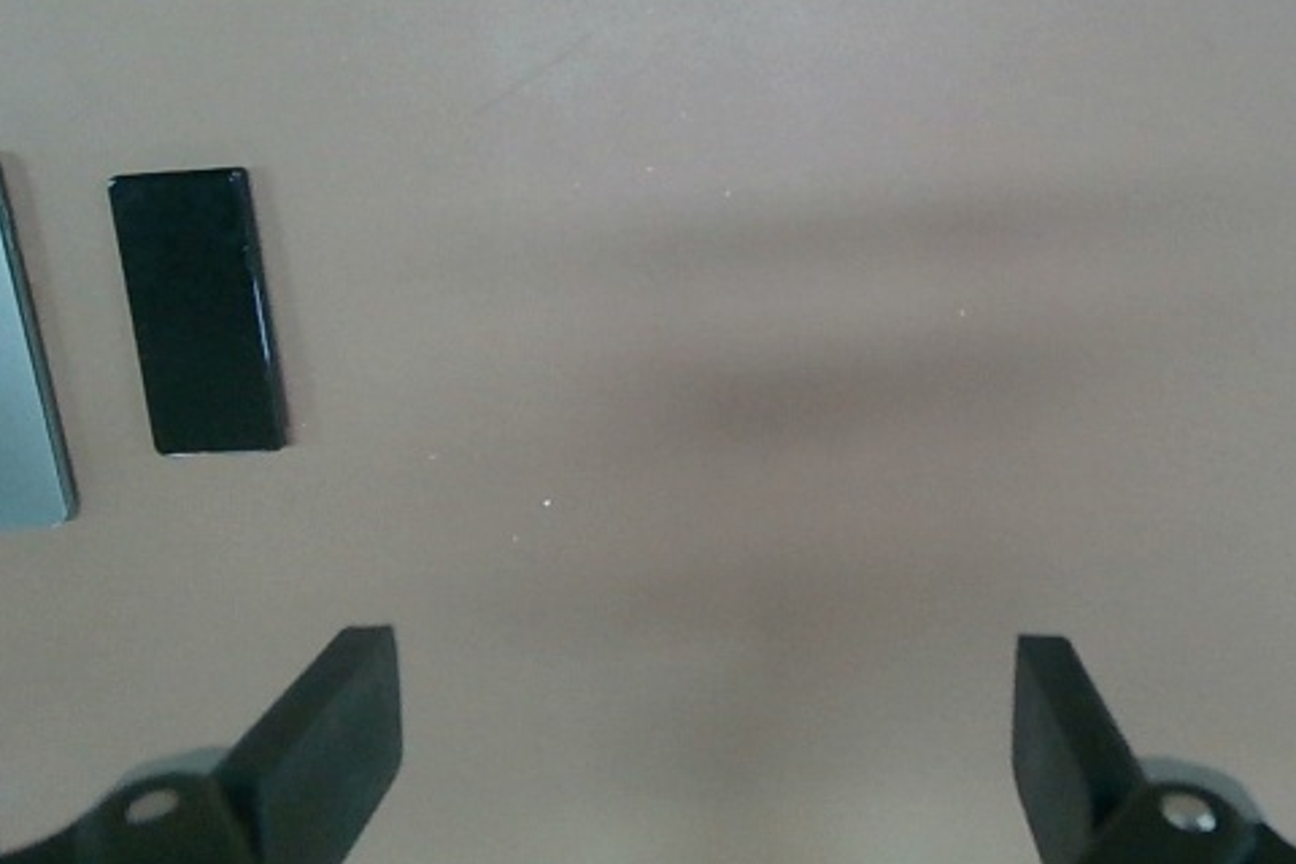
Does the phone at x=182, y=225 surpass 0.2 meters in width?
No.
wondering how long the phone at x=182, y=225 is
Roughly 0.154 meters.
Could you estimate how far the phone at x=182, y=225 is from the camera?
Roughly 0.552 meters.
